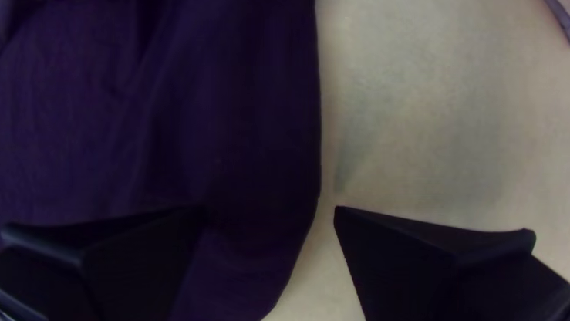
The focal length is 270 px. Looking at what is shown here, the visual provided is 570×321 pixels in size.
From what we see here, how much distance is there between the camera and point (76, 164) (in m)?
0.132

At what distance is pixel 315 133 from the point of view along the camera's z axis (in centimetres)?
11.9

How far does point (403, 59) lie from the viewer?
0.116 m

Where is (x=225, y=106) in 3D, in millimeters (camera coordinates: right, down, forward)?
(-26, -24, 114)

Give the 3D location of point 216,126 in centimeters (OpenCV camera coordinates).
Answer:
(-3.1, -1.5, 11.5)

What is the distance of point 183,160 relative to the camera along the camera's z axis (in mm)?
120

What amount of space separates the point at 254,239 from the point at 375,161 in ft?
0.225

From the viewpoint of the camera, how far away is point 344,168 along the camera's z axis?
0.125 meters

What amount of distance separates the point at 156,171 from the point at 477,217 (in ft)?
0.591

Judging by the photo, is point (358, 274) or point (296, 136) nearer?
point (358, 274)

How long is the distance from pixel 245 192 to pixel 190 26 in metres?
0.084

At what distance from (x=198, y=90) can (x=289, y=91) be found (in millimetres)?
42

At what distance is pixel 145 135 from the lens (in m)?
0.123

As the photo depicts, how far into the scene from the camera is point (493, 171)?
120mm

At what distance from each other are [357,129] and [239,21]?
0.244 feet

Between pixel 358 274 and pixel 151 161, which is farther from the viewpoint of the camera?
pixel 151 161

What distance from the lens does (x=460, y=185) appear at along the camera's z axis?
0.122 meters

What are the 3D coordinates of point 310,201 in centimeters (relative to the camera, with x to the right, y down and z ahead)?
(1.2, 1.9, 12.2)

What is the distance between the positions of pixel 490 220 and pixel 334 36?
5.55 inches

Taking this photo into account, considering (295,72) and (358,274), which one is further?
(295,72)

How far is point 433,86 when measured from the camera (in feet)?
0.383
